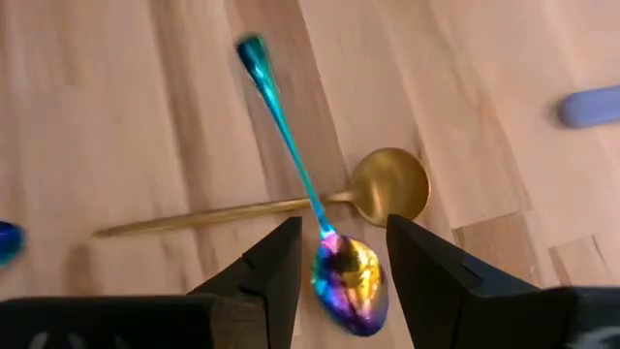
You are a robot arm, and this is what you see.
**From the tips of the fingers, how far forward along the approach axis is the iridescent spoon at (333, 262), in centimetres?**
2.7 cm.

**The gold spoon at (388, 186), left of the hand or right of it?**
Right.

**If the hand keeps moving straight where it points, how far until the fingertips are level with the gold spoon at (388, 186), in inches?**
1.8 in.

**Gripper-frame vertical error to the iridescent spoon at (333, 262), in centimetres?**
Down: 3.3 cm.

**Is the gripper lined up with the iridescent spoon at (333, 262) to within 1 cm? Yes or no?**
No.

